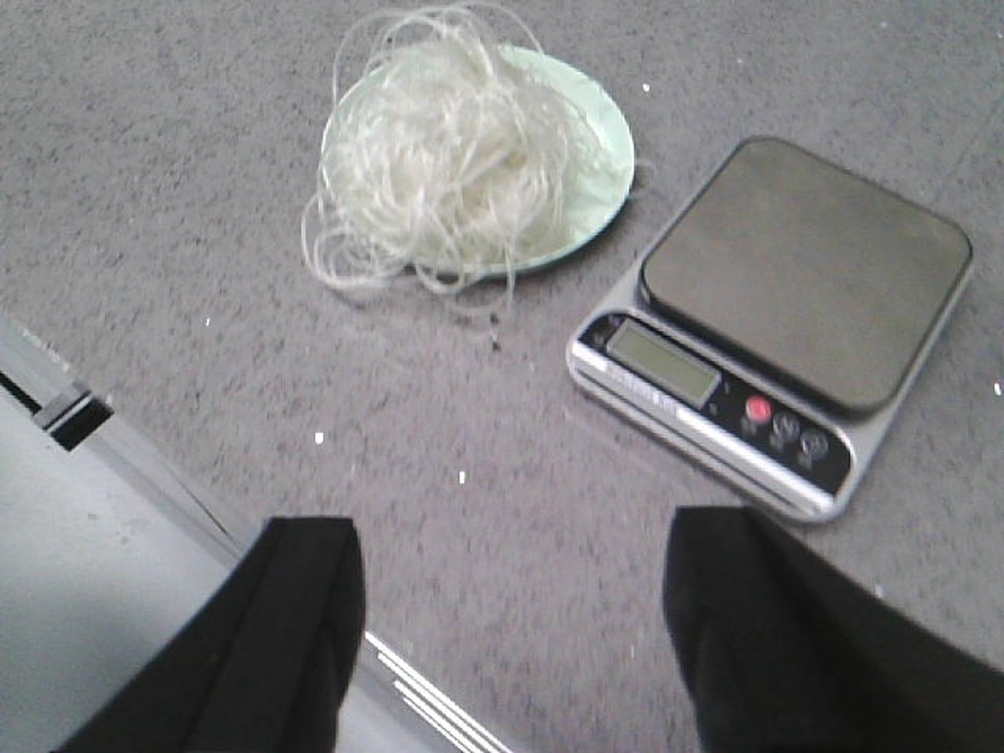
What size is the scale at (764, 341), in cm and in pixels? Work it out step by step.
Actual size ≈ 14.0 cm
Edge pixels: (649, 251), (905, 390)
Apparent size = √((905 - 649)² + (390 - 251)²) = 291 px
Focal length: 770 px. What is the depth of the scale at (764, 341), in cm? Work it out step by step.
Distance = focal length · actual size / apparent size = 770 · 14.0 / 291 = 37.0 cm
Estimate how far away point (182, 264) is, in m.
0.433
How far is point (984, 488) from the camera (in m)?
0.379
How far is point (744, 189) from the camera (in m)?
0.425
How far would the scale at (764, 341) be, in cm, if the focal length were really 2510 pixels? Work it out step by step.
Distance = focal length · actual size / apparent size = 2510 · 14.0 / 291 = 120.8 cm
